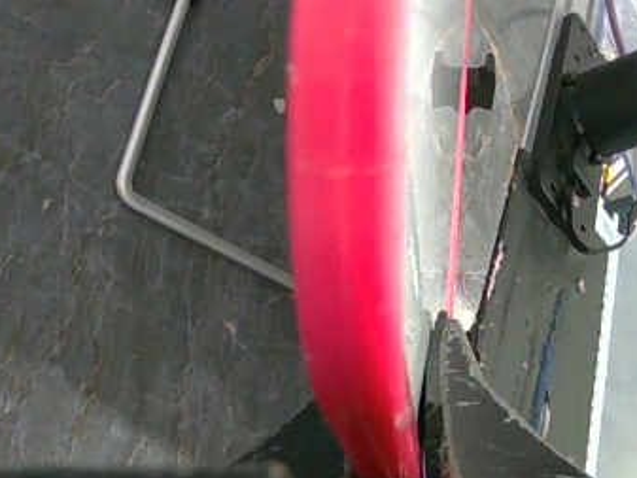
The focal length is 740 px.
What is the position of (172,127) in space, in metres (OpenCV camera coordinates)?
(-0.051, -0.039, 0.271)

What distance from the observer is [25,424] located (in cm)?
21.1

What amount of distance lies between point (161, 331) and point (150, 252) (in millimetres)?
26

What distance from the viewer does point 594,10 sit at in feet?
2.039

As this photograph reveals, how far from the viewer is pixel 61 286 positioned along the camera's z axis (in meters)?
0.228

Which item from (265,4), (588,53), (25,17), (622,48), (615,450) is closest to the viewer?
(25,17)

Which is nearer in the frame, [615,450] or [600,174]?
[615,450]

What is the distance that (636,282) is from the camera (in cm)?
53.5

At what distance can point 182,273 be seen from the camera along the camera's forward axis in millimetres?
258

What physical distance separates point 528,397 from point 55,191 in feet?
0.869

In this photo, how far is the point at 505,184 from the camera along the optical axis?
434 mm

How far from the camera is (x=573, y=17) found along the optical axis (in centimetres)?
54.9

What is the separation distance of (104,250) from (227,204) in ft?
0.176

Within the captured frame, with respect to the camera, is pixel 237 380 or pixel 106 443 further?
pixel 237 380

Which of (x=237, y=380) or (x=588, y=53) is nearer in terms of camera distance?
(x=237, y=380)

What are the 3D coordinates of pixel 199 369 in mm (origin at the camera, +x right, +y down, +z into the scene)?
(-39, 43, 253)

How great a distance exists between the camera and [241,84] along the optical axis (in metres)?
0.300

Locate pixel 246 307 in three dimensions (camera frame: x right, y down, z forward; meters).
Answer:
(-0.025, 0.025, 0.273)

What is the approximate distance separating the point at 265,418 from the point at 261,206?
0.080 meters

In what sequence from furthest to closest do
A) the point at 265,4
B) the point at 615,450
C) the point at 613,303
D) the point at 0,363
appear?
the point at 613,303 > the point at 615,450 > the point at 265,4 > the point at 0,363

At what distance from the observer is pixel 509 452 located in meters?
0.078

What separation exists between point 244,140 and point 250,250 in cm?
4.4

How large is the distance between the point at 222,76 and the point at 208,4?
0.030 m
